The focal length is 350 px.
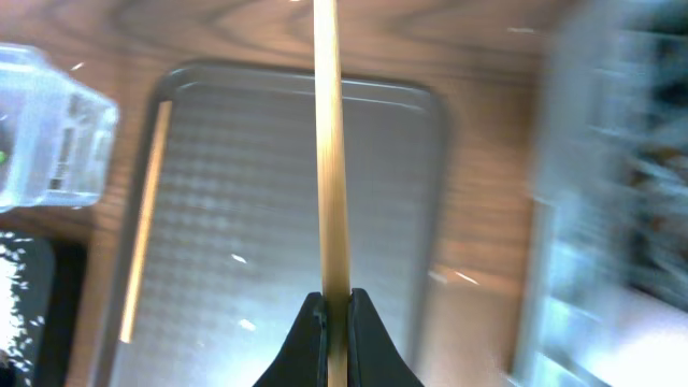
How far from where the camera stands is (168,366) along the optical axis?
0.334m

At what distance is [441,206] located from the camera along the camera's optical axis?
1.046 feet

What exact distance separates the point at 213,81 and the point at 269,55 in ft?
0.209

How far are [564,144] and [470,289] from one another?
143 millimetres

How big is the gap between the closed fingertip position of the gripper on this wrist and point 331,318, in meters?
0.018

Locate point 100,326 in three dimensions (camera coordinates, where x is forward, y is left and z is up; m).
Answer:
(0.347, 0.241, -0.135)

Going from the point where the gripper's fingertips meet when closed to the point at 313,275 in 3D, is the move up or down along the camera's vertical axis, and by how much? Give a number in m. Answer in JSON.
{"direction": "down", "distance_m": 0.044}

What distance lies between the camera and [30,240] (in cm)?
36.4

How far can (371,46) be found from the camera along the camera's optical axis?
34.3 centimetres

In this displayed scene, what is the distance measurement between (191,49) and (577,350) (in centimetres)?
45.0

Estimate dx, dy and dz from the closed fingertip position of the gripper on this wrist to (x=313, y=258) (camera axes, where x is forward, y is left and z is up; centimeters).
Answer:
(23.3, 2.5, -2.8)

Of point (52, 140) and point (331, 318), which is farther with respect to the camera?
point (52, 140)

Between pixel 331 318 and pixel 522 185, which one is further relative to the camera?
pixel 522 185

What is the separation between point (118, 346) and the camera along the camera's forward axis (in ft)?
1.123

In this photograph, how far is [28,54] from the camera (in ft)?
0.913

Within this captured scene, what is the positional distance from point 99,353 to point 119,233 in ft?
0.391

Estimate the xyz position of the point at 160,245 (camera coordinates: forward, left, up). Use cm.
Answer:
(34.8, 18.0, -5.4)

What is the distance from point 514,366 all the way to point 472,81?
257 mm

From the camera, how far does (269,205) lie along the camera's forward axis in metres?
0.338

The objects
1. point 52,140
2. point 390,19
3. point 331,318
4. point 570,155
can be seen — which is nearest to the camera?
point 331,318

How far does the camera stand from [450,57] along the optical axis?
1.089 feet

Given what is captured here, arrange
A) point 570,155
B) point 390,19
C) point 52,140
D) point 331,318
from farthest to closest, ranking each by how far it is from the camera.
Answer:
point 390,19 → point 52,140 → point 570,155 → point 331,318

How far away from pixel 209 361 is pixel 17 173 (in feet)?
0.735

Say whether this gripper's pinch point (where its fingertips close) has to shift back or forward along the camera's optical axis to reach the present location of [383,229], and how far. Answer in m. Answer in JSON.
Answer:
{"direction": "forward", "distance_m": 0.228}

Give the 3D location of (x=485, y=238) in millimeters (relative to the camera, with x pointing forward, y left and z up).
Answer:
(312, -130, -42)

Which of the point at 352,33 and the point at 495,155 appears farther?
the point at 352,33

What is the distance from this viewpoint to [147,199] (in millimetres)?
355
